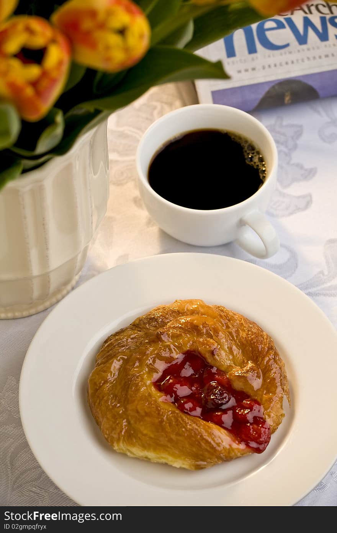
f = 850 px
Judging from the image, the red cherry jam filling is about 7 cm long.
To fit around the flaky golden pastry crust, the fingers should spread 11 cm.
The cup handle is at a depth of 54 cm.
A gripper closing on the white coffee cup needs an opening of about 9 cm.
